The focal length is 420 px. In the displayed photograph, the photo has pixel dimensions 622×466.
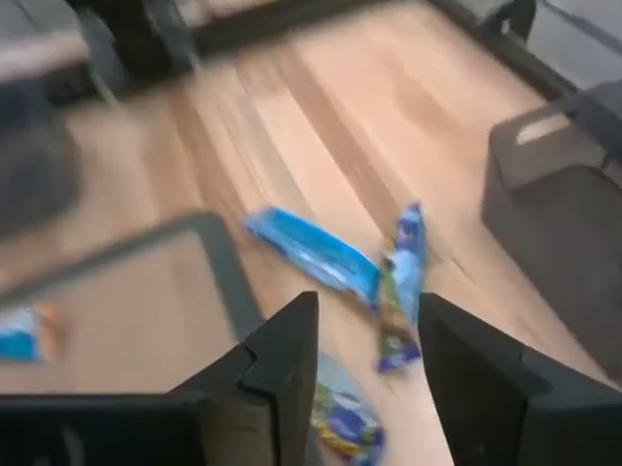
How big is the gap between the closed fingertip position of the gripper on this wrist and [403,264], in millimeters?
204

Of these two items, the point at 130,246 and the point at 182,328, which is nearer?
the point at 182,328

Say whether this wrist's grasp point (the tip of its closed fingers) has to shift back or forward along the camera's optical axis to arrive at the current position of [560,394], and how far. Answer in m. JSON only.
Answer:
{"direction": "back", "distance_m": 0.052}

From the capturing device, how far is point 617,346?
9.78 inches

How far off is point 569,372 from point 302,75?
478 millimetres

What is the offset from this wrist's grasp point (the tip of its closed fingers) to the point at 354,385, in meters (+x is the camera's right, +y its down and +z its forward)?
(0.014, 0.085, 0.177)

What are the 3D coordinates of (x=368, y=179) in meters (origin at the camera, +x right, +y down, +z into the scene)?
(0.054, -0.050, 0.391)

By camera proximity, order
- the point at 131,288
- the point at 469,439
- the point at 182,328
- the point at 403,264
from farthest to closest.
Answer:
the point at 131,288 → the point at 182,328 → the point at 403,264 → the point at 469,439

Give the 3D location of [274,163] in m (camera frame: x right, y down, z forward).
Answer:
(-0.036, -0.068, 0.417)

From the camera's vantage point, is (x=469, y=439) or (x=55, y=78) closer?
(x=469, y=439)

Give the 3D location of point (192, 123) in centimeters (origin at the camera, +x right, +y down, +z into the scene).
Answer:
(-12.9, -12.0, 46.7)

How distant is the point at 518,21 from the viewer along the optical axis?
473 mm

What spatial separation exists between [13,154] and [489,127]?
1.440ft

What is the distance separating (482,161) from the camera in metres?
0.388

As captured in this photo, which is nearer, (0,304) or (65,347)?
(65,347)

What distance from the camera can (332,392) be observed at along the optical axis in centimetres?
27.0

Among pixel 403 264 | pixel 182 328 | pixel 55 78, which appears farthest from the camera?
pixel 55 78

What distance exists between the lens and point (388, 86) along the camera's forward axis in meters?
0.463

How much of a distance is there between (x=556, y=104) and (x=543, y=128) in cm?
2.0

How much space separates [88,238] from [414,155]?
312 millimetres

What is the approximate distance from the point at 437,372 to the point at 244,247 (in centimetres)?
28.8

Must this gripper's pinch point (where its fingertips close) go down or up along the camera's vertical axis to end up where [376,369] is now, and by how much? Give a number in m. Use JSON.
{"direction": "down", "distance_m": 0.076}

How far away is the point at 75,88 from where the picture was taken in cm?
51.2

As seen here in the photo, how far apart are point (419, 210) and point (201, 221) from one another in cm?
19.3

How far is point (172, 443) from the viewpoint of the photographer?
0.036m

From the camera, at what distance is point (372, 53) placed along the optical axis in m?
0.500

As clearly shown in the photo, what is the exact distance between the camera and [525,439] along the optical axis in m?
0.057
